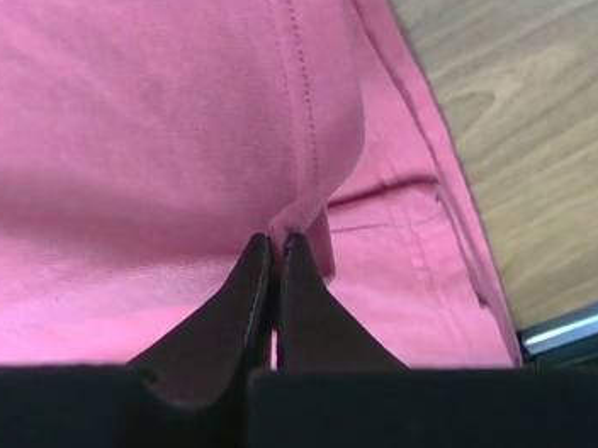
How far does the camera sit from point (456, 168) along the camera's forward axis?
0.785ft

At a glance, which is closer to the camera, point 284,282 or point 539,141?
point 284,282

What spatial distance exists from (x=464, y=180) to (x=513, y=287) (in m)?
0.063

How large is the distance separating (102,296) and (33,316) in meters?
0.043

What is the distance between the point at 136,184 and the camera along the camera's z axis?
251 mm

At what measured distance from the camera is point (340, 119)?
196mm

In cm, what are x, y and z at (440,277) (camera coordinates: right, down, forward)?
(5.8, 2.1, 27.5)

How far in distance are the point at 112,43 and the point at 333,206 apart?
0.099 m

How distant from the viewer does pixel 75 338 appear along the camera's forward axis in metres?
0.329

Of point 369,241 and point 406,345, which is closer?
point 369,241

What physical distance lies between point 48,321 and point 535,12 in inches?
9.80

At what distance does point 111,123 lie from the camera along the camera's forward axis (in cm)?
23.4

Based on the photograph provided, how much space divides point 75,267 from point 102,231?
0.077 feet

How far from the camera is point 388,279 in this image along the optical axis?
0.908 feet

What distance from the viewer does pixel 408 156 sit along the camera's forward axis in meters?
0.237

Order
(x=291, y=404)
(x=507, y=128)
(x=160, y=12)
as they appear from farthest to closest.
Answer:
(x=507, y=128), (x=160, y=12), (x=291, y=404)

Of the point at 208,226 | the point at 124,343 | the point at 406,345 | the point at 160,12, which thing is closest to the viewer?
the point at 160,12

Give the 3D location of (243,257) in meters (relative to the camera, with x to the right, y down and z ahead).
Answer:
(-0.011, 0.006, 0.131)

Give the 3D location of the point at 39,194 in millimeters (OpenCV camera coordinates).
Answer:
(-101, -12, 262)

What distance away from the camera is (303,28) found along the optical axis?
18.7cm

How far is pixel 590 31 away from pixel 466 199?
0.076 metres

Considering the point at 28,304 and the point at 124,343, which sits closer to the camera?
the point at 28,304

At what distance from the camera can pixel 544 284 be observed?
0.910 feet
